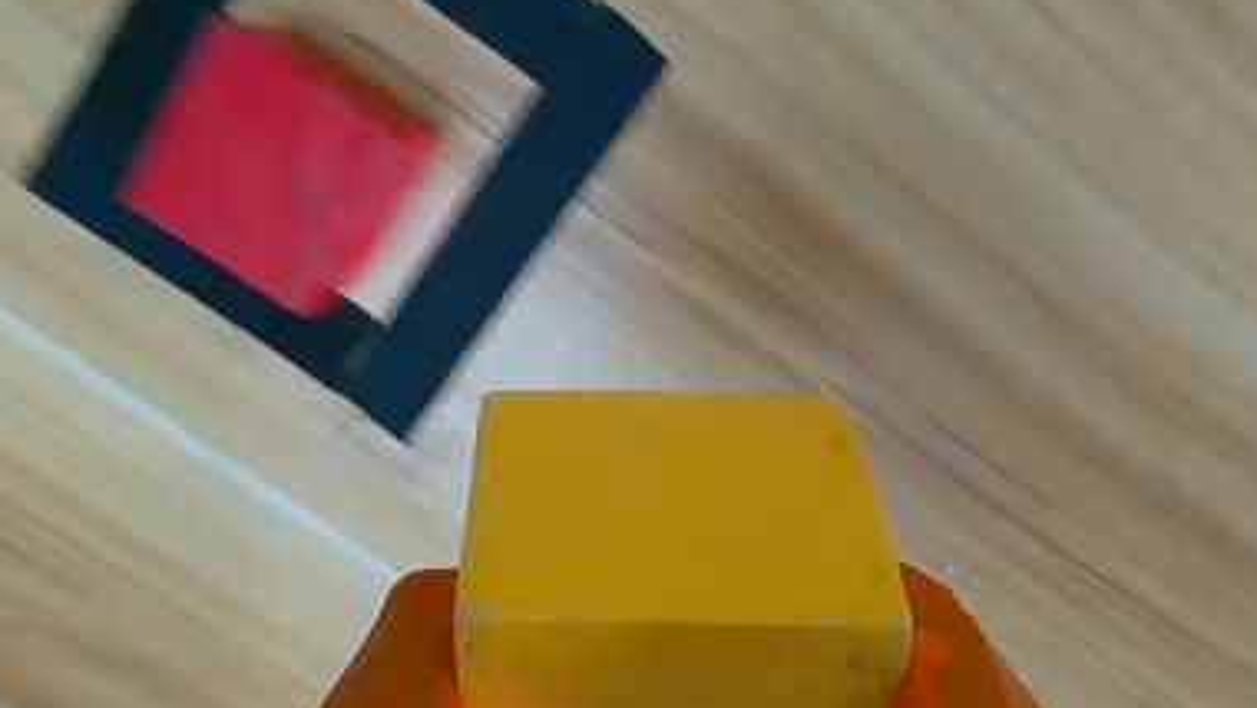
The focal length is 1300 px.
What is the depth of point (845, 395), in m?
0.290
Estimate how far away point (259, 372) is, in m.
0.296
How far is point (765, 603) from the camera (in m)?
0.121
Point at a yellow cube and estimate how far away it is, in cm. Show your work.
Pixel: (679, 600)
Edge pixels: (458, 655), (904, 655)
Apparent size = 904 - 458 = 446 px
Physical size ≈ 4.2 cm
Depth = focal length * physical size / apparent size = 1300 * 4.2 / 446 = 12.2 cm
